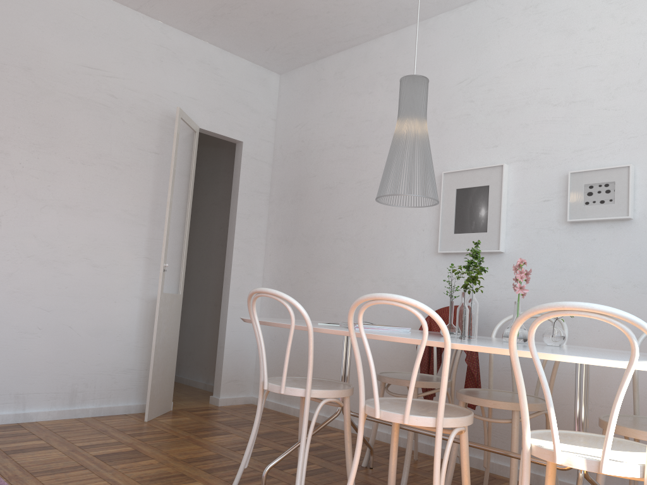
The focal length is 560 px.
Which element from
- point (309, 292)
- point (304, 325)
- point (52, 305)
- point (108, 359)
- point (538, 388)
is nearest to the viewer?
point (304, 325)

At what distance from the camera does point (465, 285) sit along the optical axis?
220 cm

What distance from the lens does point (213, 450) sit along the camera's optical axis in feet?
10.5

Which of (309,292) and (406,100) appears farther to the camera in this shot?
(309,292)

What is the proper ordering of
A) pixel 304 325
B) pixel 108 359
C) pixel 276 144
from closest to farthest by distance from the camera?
pixel 304 325
pixel 108 359
pixel 276 144

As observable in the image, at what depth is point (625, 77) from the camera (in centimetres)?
292

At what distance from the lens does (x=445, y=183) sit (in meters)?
3.58

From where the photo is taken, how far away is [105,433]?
134 inches

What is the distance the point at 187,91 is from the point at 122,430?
2.54 meters

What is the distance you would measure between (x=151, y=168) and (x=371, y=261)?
1.77 m

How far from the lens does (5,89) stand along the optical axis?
3484 mm

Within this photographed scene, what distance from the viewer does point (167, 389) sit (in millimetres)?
4117

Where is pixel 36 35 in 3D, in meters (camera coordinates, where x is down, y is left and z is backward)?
(-1.40, 1.85, -3.62)

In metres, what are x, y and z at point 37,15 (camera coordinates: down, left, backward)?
(-1.53, 1.85, -3.62)

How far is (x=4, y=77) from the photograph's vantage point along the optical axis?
11.4ft

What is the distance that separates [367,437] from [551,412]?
246 cm

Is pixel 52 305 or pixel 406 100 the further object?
pixel 52 305

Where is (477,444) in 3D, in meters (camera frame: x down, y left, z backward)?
(0.77, -0.61, -2.23)

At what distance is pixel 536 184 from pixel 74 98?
3.02 m

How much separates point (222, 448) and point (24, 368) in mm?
1387

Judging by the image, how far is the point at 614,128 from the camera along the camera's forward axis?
292cm

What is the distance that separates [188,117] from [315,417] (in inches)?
107
